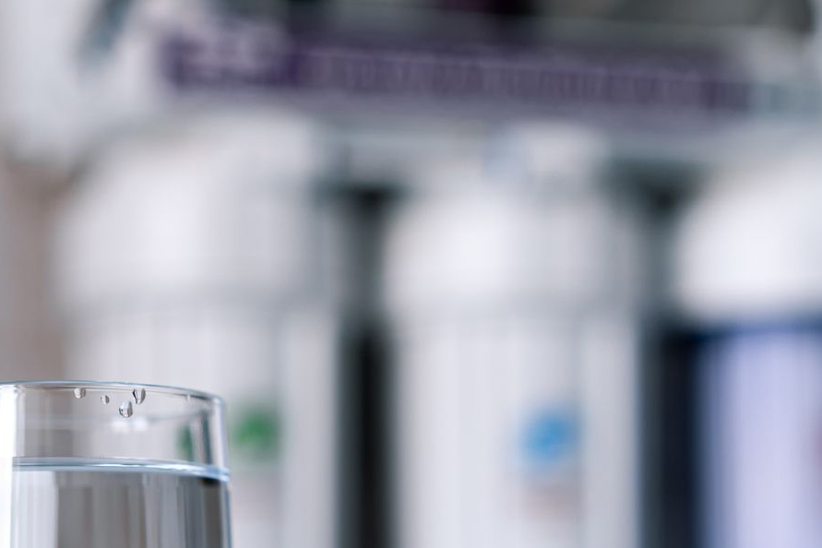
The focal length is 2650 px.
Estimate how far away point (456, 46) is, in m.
0.90
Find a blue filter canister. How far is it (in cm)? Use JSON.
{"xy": [810, 515], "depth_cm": 95.0}
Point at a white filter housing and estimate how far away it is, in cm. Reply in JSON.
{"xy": [272, 351], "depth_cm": 91.8}
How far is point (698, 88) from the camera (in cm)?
92.9
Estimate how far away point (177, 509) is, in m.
0.64
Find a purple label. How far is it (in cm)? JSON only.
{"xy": [453, 73], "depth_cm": 90.3}
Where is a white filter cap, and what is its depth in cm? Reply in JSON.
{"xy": [203, 217], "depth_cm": 89.9}
